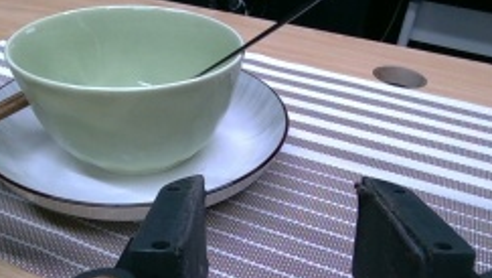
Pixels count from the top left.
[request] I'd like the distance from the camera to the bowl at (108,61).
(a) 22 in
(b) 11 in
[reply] (b) 11 in
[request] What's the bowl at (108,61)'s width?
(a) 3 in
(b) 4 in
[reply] (b) 4 in
